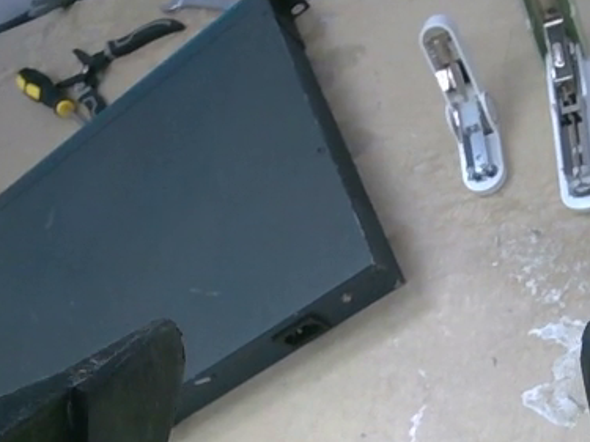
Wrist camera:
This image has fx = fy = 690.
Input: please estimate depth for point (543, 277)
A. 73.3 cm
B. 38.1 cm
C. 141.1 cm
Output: B. 38.1 cm
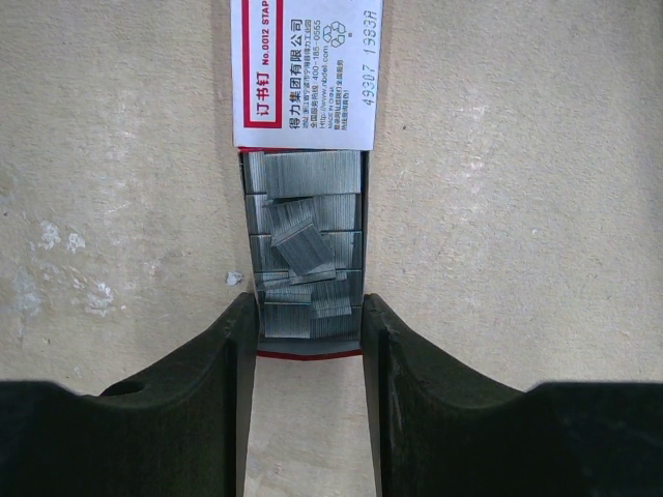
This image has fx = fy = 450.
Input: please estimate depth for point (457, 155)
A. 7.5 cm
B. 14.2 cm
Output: B. 14.2 cm
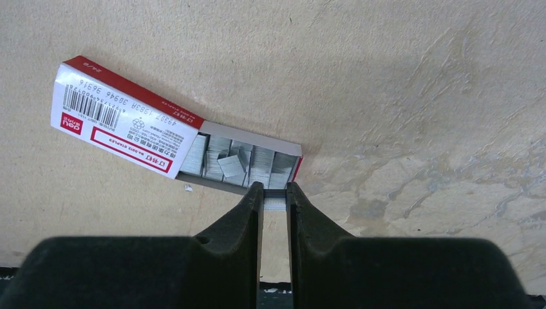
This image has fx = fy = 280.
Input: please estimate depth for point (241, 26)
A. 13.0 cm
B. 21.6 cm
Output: A. 13.0 cm
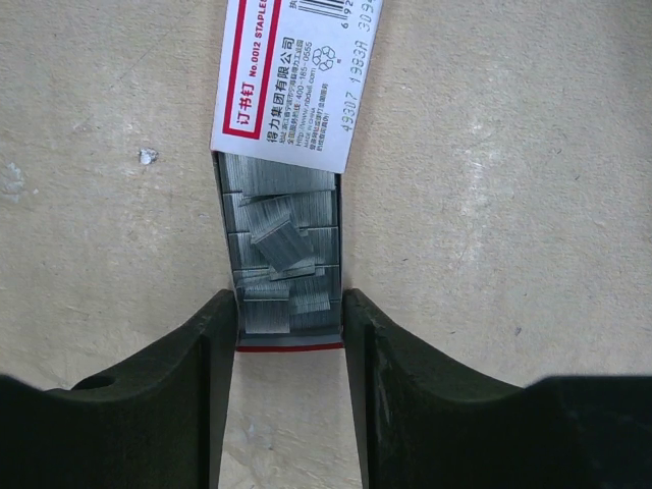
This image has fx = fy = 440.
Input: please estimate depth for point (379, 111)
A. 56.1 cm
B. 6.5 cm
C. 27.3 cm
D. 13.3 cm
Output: D. 13.3 cm
